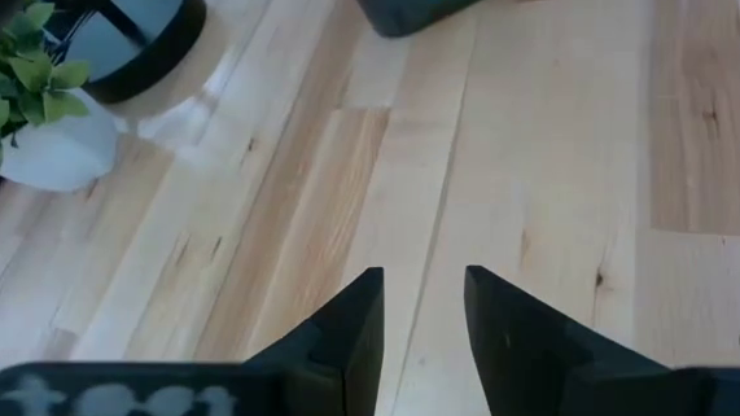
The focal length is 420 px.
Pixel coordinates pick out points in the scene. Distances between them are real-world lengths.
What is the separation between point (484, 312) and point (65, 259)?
350 mm

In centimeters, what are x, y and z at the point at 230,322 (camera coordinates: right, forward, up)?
(-7.8, 23.8, -6.4)

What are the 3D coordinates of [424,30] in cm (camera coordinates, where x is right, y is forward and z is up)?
(3.8, 28.8, 12.2)

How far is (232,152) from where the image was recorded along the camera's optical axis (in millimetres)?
308

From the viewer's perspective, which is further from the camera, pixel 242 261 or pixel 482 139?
pixel 242 261

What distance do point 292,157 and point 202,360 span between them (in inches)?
5.23

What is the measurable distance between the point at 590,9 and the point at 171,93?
0.34 meters

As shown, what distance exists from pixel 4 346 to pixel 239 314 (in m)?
0.20

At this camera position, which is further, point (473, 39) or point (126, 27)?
point (126, 27)

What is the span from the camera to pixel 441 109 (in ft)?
0.82

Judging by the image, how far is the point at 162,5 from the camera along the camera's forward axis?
41.1cm

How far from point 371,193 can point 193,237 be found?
0.13 meters

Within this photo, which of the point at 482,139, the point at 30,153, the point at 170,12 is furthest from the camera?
the point at 170,12

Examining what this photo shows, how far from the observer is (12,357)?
298mm

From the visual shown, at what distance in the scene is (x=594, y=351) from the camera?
0.203ft

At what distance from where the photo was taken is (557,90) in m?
0.22

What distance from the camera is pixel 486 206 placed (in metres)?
0.21

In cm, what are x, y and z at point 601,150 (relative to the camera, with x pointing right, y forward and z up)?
(11.2, 19.7, 2.8)

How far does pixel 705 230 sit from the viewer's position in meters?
0.16

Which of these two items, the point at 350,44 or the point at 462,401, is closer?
the point at 462,401

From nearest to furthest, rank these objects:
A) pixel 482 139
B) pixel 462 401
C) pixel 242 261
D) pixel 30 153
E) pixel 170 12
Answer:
1. pixel 462 401
2. pixel 482 139
3. pixel 242 261
4. pixel 30 153
5. pixel 170 12

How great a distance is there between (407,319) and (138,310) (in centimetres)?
18.1

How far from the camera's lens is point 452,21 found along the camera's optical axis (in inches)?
11.04
